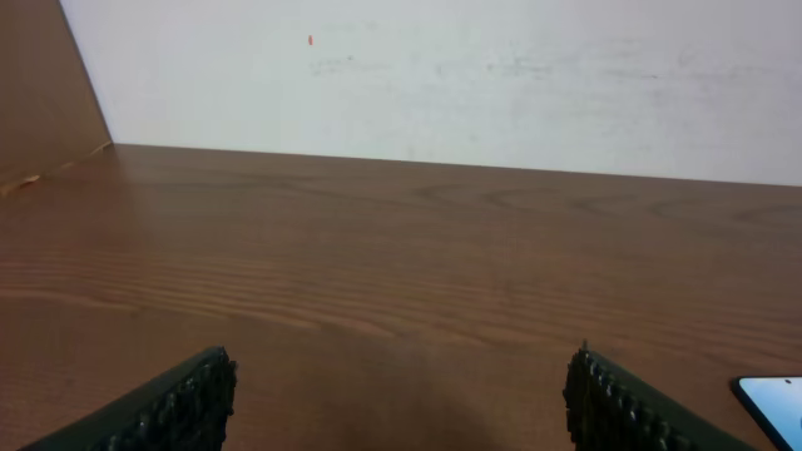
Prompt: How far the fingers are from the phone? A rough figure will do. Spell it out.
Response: Thirty-two centimetres

